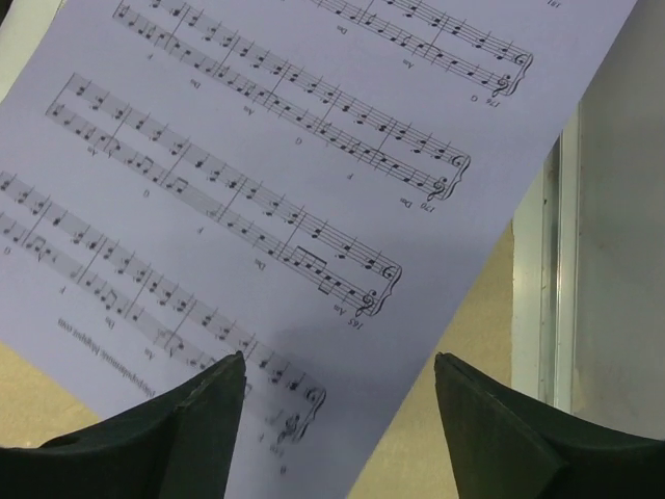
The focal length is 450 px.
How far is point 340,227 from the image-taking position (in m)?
0.20

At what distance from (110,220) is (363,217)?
4.35 inches

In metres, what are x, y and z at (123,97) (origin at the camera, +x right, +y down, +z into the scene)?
(-0.092, -0.067, 0.201)

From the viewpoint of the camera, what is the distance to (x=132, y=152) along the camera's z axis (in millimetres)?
201

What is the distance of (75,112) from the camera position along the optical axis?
20.2 cm

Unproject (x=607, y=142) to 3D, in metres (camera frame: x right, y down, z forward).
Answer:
(0.150, -0.058, 0.240)

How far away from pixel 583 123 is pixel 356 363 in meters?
0.18

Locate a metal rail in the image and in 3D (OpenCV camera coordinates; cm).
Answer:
(548, 260), at (11.5, 0.6, 23.6)

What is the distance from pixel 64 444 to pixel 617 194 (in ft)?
0.85

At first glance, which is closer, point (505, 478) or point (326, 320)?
point (505, 478)

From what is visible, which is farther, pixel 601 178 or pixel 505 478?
pixel 601 178

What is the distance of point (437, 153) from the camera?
198 mm

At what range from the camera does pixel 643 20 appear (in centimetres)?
21.9

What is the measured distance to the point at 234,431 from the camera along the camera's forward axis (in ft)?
0.43

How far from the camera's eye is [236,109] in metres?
0.20

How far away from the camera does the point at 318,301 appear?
200 millimetres

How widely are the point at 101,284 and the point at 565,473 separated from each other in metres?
0.19
